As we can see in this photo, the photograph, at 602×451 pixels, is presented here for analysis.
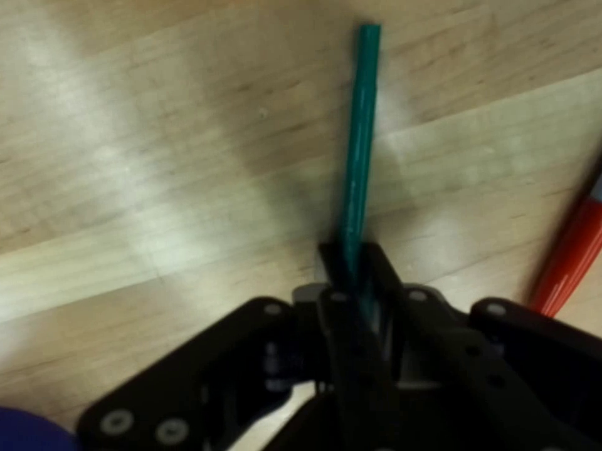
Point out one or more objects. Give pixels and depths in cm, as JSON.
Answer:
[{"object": "green pencil", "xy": [362, 125], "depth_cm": 14.6}, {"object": "red-capped marker", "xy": [588, 244], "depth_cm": 15.7}]

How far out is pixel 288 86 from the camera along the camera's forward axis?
0.476ft

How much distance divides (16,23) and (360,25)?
105 millimetres

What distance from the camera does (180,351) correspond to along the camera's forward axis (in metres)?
0.10

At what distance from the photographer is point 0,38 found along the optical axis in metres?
0.14

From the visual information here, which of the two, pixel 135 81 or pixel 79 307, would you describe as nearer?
pixel 135 81

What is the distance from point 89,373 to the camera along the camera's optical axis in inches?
7.34

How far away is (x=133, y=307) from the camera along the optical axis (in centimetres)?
17.5

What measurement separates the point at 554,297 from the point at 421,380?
3.37 inches

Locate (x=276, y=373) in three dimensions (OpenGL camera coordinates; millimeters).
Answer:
(-6, -39, -121)

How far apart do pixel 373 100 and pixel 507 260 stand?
0.08 m

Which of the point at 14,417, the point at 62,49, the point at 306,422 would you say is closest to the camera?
the point at 306,422

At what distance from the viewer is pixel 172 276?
170 millimetres

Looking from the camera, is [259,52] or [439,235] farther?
[439,235]

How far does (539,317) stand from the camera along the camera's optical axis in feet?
0.40

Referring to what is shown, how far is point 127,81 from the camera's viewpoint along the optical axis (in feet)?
0.47

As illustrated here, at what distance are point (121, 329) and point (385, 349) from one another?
0.346 ft

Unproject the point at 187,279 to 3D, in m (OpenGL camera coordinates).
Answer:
(-0.043, -0.020, -0.171)
